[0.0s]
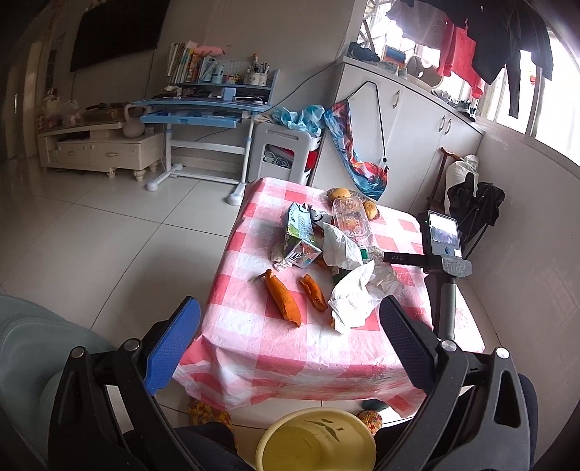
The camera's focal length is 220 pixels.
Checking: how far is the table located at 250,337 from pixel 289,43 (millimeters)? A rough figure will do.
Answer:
1663 millimetres.
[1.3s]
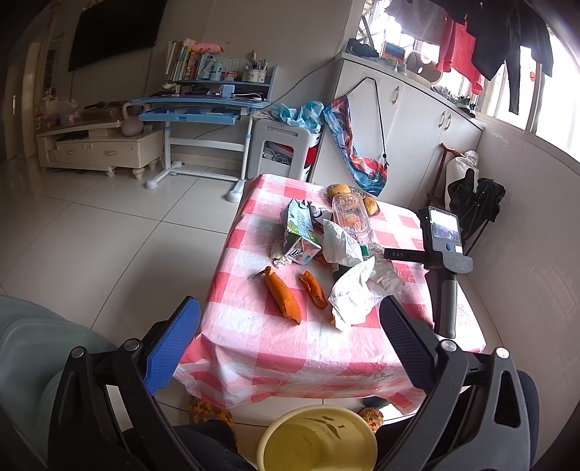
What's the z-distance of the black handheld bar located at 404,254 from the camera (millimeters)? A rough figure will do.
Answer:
347 millimetres.
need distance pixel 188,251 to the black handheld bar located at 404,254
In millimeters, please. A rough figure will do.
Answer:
868 millimetres.
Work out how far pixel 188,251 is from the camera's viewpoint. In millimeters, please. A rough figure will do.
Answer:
925 millimetres.
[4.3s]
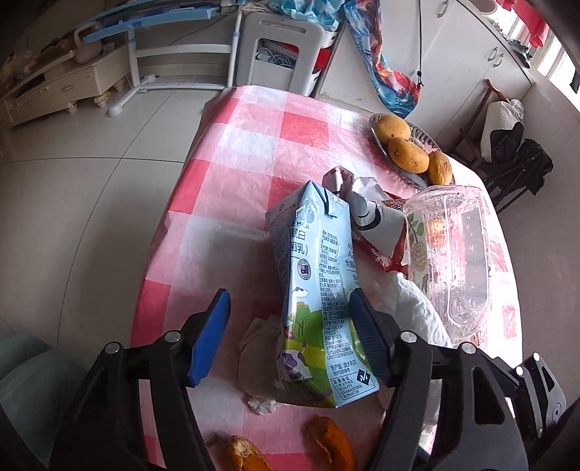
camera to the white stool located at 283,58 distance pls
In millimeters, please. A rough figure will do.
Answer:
770 millimetres.
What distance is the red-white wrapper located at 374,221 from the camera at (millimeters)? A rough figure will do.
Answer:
163 millimetres.
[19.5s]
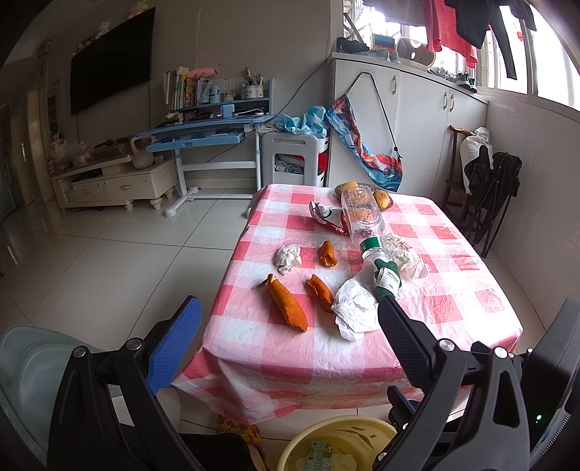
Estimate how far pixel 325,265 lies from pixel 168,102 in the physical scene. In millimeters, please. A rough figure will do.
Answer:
1539 millimetres.
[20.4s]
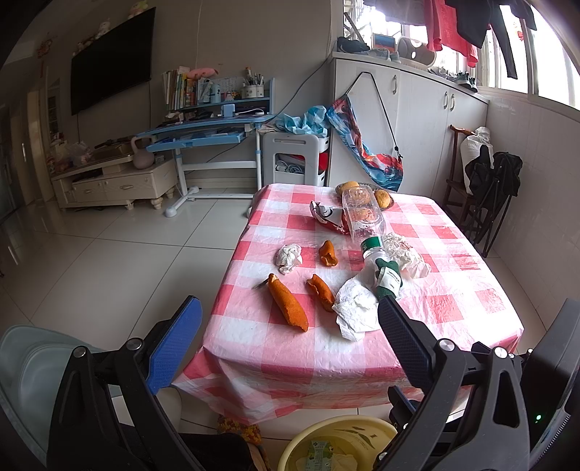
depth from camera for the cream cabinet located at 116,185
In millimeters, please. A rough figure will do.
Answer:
1323 millimetres.
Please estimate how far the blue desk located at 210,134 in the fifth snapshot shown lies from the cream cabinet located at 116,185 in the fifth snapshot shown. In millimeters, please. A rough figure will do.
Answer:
979 millimetres.
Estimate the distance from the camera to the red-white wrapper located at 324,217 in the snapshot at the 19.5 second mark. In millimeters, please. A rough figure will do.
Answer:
432 millimetres.
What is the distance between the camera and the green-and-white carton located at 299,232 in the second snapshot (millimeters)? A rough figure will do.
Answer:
377 millimetres.
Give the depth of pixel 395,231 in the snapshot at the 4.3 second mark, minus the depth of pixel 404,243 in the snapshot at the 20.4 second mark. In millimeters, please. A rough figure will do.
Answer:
-187 millimetres.
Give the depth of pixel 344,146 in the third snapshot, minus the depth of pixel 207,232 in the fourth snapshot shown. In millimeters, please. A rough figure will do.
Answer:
-975 millimetres.
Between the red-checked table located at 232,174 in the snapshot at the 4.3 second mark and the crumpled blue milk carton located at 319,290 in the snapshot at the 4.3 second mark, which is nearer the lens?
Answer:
The crumpled blue milk carton.
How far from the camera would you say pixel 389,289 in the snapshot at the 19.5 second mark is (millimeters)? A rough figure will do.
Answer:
270 millimetres.
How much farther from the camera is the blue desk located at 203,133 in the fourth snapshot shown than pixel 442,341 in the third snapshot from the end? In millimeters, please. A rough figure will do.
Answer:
968 millimetres.
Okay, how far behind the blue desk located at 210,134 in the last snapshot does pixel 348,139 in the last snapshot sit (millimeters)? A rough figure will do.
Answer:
172 millimetres.
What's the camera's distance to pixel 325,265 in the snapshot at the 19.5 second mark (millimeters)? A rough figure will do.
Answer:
350 millimetres.
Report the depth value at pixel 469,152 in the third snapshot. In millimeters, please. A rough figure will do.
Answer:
1041 millimetres.
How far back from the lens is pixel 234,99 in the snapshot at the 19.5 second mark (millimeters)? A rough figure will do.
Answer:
1299 millimetres.
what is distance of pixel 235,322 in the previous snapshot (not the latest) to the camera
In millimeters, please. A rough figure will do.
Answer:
257 millimetres.
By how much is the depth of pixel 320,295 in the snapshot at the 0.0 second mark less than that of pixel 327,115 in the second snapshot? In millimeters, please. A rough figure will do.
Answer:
855 millimetres.
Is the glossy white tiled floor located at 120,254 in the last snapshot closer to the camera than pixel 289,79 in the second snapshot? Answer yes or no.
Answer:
Yes.
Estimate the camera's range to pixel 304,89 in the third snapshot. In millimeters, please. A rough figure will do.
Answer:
871 millimetres.
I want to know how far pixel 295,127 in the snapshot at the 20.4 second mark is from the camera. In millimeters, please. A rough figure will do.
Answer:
1179 millimetres.
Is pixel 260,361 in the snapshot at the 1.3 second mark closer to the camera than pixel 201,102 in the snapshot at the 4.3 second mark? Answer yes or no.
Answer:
Yes.
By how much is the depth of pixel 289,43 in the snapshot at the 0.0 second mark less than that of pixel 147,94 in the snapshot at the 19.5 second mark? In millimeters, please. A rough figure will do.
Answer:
184 millimetres.
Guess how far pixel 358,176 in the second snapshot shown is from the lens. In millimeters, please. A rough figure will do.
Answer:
1359 millimetres.
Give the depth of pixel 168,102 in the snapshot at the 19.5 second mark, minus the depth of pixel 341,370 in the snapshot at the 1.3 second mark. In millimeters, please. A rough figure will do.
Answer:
921 millimetres.
